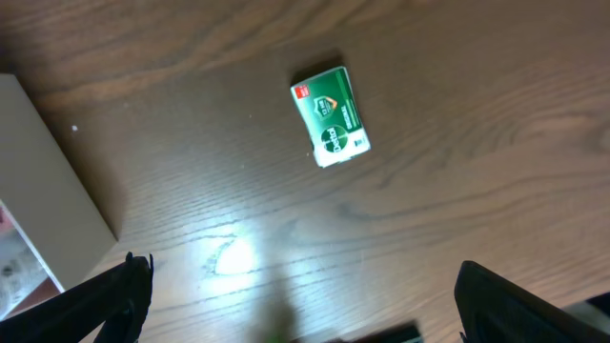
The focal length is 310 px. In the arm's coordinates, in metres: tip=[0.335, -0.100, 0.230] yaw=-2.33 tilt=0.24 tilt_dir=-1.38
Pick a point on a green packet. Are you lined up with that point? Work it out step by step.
Green packet: at (322, 95)
Spot straight below the gripper: (270, 150)
Offset right in the picture ~ 0.050 m
Offset up in the picture ~ 0.057 m
Picture right, in the arm's axes = (cos(yaw), sin(yaw)) = (cos(-2.33), sin(-2.33)) = (-0.688, -0.725)
Picture up, in the arm's axes = (-sin(yaw), cos(yaw)) = (0.725, -0.688)
Move = offset right * picture right + offset up * picture up = 0.050 * (-0.688, -0.725) + 0.057 * (0.725, -0.688) = (0.007, -0.075) m
New position = tip + move = (0.335, -0.100) + (0.007, -0.075) = (0.342, -0.175) m
Distance to move = sqrt(0.007**2 + (-0.075)**2) = 0.075 m
Lined up (within 0.02 m)? 0.075 >= 0.02, so no
